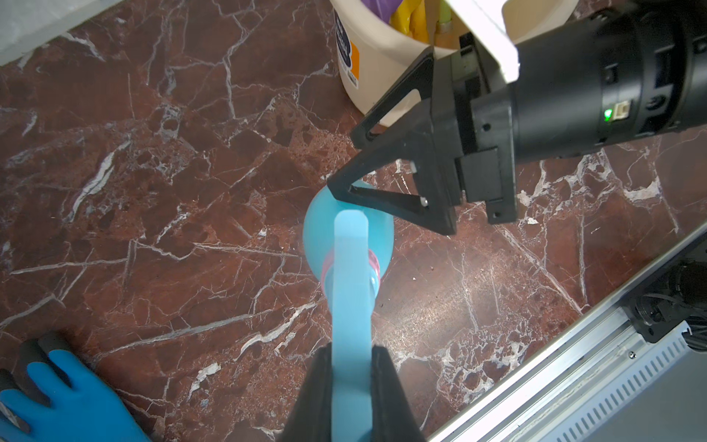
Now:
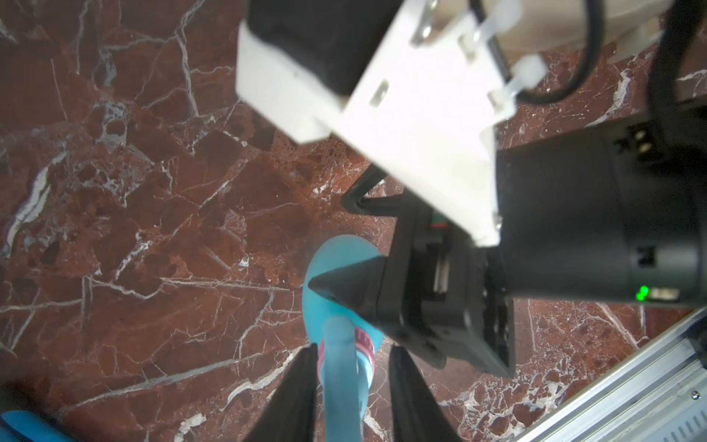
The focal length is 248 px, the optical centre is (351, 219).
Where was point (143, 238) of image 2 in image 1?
[182, 210]
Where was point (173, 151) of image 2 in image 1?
[213, 143]
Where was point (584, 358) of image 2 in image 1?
[539, 322]
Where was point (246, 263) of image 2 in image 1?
[264, 233]
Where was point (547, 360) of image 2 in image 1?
[509, 322]
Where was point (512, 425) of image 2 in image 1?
[482, 381]
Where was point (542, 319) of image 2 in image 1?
[503, 287]
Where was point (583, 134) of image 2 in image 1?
moved
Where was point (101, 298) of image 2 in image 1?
[143, 258]
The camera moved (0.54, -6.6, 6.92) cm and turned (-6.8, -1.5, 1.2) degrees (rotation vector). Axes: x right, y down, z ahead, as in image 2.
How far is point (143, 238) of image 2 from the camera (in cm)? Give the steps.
In image 1: (182, 210)
Lens distortion: small
With the camera's turn undone = (182, 210) rotated by (6.8, 1.5, -1.2) degrees = (189, 184)
Disparity in y = 184 − 238 = -54 px
Pixels from centre = 184 − 219 = -35 px
Depth = (focal length × move down − pixels from centre × move ahead) / disparity = (248 × (-6.6) − (-35) × 6.92) / (-54) = (-1636.8 − (-242.2)) / (-54) = -1394.6 / (-54) = 25.8 cm
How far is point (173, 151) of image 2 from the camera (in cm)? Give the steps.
In image 1: (213, 143)
Lens distortion: small
With the camera's turn undone = (213, 143) rotated by (6.8, 1.5, -1.2) degrees = (214, 114)
Disparity in x = 214 − 173 = 41 px
Pixels from centre = 214 − 351 = -137 px
Depth = (focal length × move right − pixels from centre × move ahead) / disparity = (248 × 0.54 − (-137) × 6.92) / 41 = (133.92 − (-948.04)) / 41 = 1081.96 / 41 = 26.4 cm
